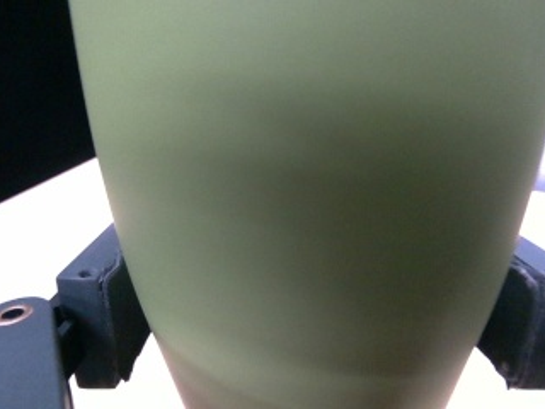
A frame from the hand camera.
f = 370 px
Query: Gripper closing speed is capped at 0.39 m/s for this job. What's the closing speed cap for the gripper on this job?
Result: The gripper closing speed is capped at 0.39 m/s.
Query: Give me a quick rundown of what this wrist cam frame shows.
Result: A smooth, plain green object that narrows toward the bottom fills most of the view, very close to the camera. Dark gripper parts show at the lower left and right, with a bright white area behind them. The upper left corner is black.
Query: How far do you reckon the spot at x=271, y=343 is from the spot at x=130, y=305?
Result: 1.4 inches.
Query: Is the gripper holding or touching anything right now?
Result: It looks like a smooth green tapered object is between the two gripper fingers, though actual contact isn't clear from this view.
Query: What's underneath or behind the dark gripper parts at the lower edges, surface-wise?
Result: The dark gripper parts are in front of a bright white surface.
